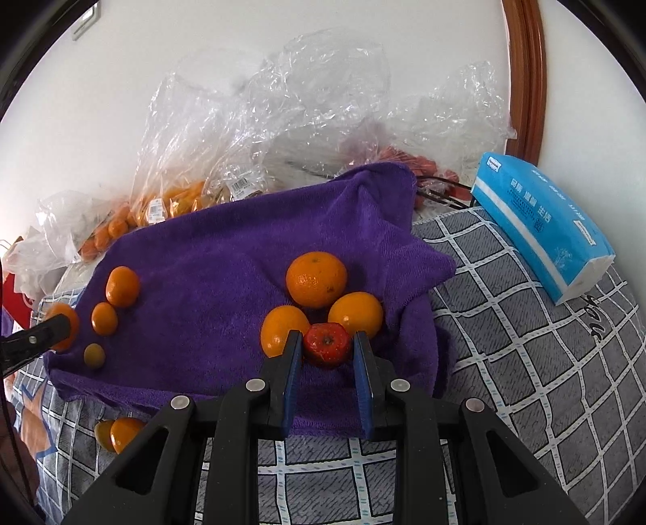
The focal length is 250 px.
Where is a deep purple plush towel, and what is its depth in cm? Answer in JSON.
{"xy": [212, 268], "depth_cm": 21.9}
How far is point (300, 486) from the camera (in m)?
0.095
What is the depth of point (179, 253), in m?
0.246
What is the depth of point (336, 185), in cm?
23.8
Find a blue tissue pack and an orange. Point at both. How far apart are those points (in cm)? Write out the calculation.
Blue tissue pack: at (537, 217), depth ≈ 14.4 cm
Orange: at (317, 278), depth ≈ 15.8 cm
Difference in the image plane ≈ 18.2 cm
Depth difference = 15.8 - 14.4 = 1.4 cm
Straight-line distance = √(difference in the image plane² + depth difference²) = √(18.2² + 1.4²) = 18.3 cm
